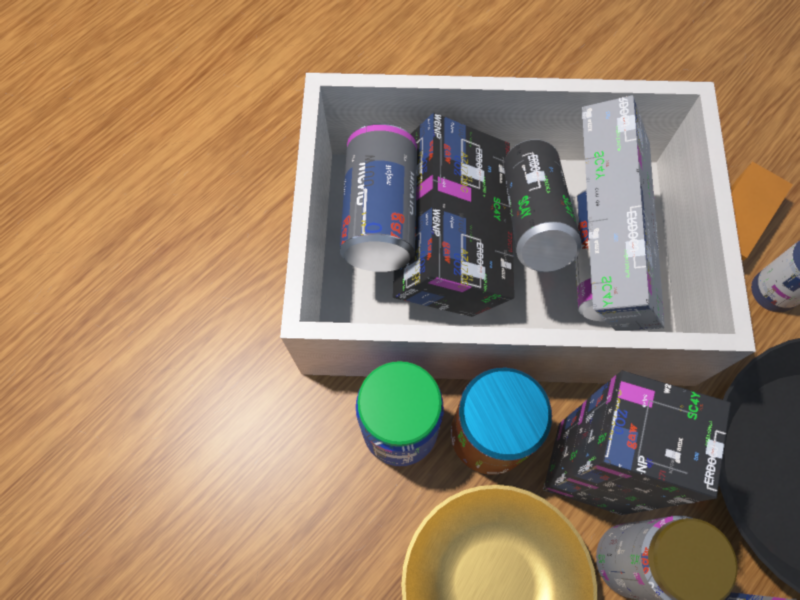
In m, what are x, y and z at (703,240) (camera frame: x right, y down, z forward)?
(0.273, -0.054, 0.615)

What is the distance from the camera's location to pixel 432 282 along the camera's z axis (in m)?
0.596

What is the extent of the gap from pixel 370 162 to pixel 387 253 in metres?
0.082

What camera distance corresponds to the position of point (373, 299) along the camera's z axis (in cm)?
68.6

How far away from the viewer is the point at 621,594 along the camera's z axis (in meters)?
0.579

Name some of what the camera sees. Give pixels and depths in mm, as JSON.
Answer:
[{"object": "can", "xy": [379, 198], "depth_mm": 585}]

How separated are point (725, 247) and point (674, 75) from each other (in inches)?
11.83

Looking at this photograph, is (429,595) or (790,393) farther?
(790,393)

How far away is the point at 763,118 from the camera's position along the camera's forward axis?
2.502 ft

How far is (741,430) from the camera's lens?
0.638 meters

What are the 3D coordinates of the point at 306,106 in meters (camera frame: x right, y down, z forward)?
(-0.086, -0.178, 0.628)

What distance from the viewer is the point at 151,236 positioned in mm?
715

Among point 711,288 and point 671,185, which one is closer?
point 711,288

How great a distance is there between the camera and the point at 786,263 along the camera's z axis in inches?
24.71

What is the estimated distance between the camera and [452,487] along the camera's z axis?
24.60 inches

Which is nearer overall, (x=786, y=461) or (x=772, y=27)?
(x=786, y=461)

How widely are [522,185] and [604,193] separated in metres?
0.076

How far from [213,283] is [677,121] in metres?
0.490
